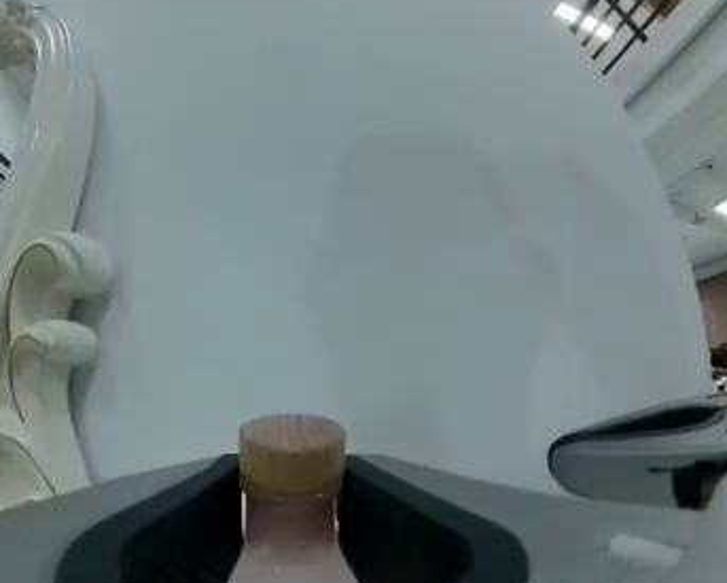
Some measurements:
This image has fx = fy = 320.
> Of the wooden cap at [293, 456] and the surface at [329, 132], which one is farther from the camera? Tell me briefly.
the surface at [329, 132]
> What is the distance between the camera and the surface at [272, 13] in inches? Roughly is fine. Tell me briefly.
The depth is 13in.
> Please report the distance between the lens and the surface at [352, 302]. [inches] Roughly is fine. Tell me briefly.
Somewhere near 10in.
